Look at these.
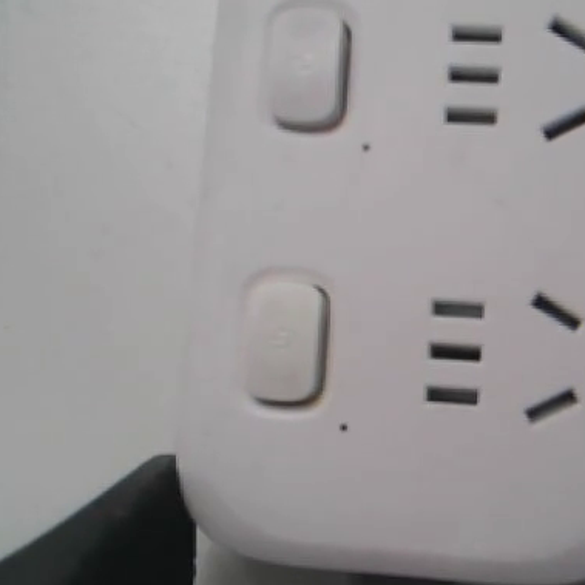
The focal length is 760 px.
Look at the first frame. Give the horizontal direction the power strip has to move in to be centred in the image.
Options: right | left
left

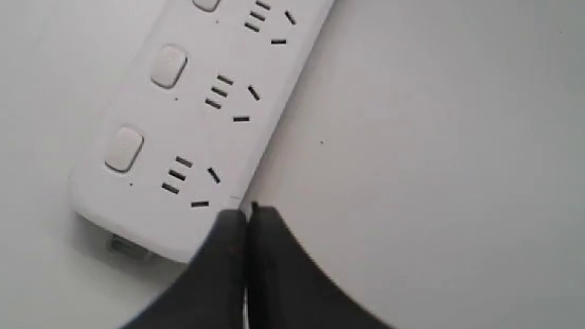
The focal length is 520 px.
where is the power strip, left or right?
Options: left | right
left

